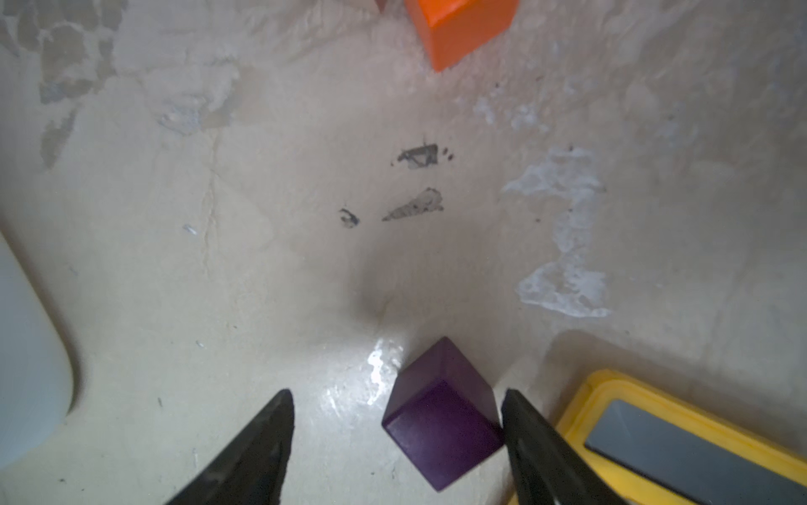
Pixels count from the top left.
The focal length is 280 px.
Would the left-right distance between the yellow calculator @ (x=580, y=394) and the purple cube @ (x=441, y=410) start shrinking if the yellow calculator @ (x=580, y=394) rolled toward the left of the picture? yes
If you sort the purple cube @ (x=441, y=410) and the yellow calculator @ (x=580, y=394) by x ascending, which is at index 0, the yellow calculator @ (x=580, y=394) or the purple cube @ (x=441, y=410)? the purple cube
